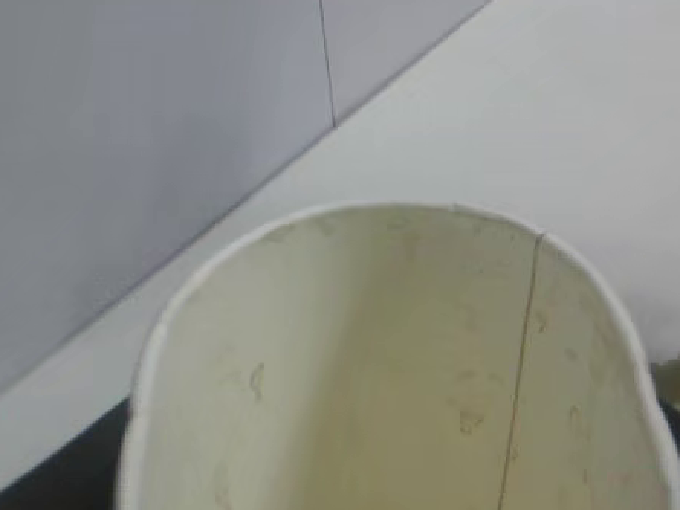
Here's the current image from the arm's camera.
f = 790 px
Q1. Point [64, 267] or point [40, 509]: which one is farther away from the camera? Reply in plain English.
A1. Ranking point [64, 267] and point [40, 509] by depth, the farther comes out as point [64, 267].

Q2. Tell me how far into the scene point [647, 269] sits, measured from the camera. Reply in plain English.
A2. The depth at point [647, 269] is 439mm.

Q3. depth from camera for point [413, 17]
Reply in plain English.
A3. The distance from the camera to point [413, 17] comes out to 605mm.

Q4. Camera-wise, point [103, 119] or point [365, 344], which is closer? Reply in plain English.
A4. Between point [103, 119] and point [365, 344], the one closer to the camera is point [365, 344].

Q5. I'm wondering how far point [647, 269] is from point [40, 509]. Reply in plain English.
A5. The direct distance between point [40, 509] and point [647, 269] works out to 410mm.

Q6. camera to point [676, 141] distance pls
Reply in plain English.
A6. The estimated depth of point [676, 141] from the camera is 522mm.

Q7. How much is the distance from point [64, 267] to point [413, 17]? Reply in plain English.
A7. The vector from point [64, 267] to point [413, 17] has a length of 332mm.

Q8. Please estimate how far point [103, 119] lies from point [676, 141]. Reply in plain English.
A8. Point [676, 141] lies at a distance from point [103, 119] of about 366mm.

